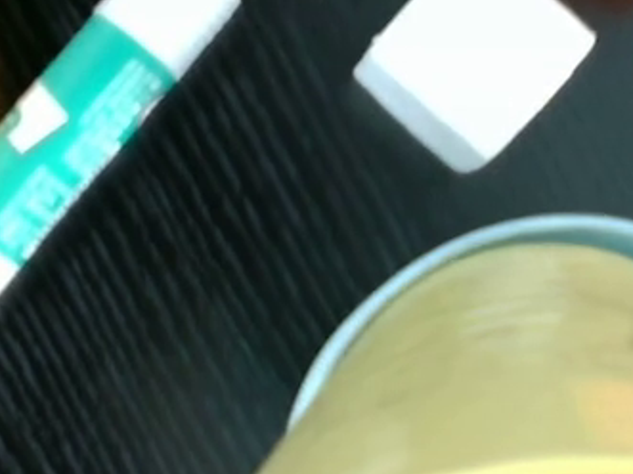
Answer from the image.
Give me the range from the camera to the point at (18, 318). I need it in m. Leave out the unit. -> 0.237
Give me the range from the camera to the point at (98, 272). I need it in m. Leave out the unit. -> 0.240
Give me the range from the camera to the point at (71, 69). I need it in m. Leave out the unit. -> 0.228
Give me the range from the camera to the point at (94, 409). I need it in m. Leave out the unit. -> 0.239
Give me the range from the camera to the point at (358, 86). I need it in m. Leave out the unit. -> 0.249
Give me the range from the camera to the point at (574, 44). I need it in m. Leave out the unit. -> 0.230
